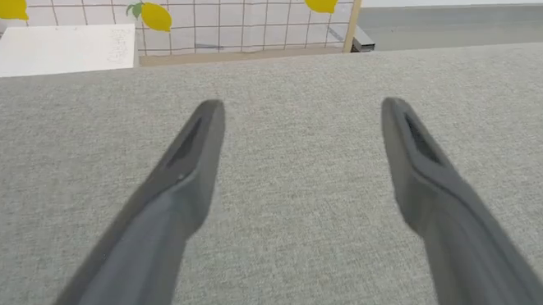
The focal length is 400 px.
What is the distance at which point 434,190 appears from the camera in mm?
77

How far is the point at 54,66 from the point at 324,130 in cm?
54.8

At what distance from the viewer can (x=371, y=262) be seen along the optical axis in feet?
0.61

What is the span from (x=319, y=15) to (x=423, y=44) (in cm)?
38.6

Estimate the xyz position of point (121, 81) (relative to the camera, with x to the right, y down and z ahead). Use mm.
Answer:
(-105, -50, 279)

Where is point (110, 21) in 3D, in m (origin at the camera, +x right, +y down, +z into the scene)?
(-0.300, -0.244, 0.723)

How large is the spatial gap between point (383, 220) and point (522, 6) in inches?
57.23

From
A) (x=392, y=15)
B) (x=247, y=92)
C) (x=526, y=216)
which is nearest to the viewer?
(x=526, y=216)

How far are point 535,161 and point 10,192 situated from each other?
29.2 cm

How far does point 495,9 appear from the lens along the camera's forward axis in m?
1.23

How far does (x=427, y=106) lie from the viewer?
279mm

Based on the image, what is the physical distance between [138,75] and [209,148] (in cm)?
21.8

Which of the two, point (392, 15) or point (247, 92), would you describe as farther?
point (392, 15)

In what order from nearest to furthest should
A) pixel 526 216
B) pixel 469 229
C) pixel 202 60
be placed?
1. pixel 469 229
2. pixel 526 216
3. pixel 202 60

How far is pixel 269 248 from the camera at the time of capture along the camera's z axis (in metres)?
0.19

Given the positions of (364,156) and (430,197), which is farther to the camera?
(364,156)

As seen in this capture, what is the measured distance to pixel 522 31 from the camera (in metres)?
1.16

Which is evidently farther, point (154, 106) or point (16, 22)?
point (16, 22)

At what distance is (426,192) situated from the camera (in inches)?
3.09

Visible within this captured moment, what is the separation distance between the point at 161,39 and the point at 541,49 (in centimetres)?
64.2

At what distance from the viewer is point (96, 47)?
0.67 m

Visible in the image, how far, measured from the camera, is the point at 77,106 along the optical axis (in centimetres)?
25.3

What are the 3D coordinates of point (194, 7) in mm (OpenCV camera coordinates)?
(-149, -280, 742)
